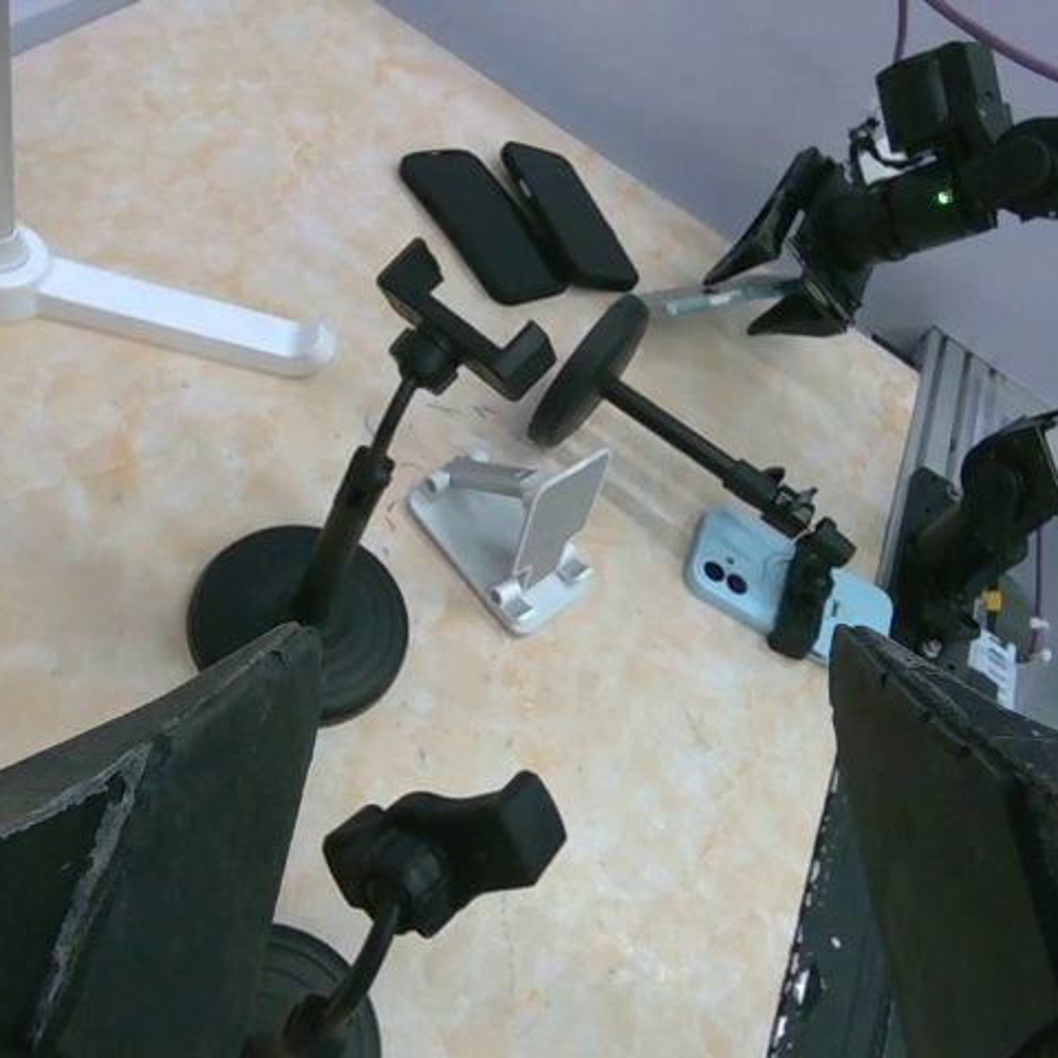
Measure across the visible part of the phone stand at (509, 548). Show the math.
Real size ≈ 9.4 cm
Edge pixels: (508, 465), (511, 630)
Size in the image = √((511 − 508)² + (630 − 465)²) = 165 px
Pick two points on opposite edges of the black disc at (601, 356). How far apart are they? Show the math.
Real size ≈ 11.0 cm
Edge pixels: (538, 446), (641, 300)
Size in the image = √((641 − 538)² + (446 − 300)²) = 179 px
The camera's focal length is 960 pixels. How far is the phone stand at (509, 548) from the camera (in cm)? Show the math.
Distance from the camera = focal length × real size ÷ size in the image = 960 × 9.4 ÷ 165 = 54.7 cm
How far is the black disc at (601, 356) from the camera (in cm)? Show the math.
Distance from the camera = focal length × real size ÷ size in the image = 960 × 11.0 ÷ 179 = 59.0 cm
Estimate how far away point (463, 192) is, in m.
0.730
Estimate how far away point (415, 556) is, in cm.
55.3
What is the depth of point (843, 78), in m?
0.816
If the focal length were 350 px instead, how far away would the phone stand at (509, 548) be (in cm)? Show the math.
Distance from the camera = focal length × real size ÷ size in the image = 350 × 9.4 ÷ 165 = 19.9 cm
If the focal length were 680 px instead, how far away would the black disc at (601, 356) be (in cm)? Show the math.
Distance from the camera = focal length × real size ÷ size in the image = 680 × 11.0 ÷ 179 = 41.8 cm
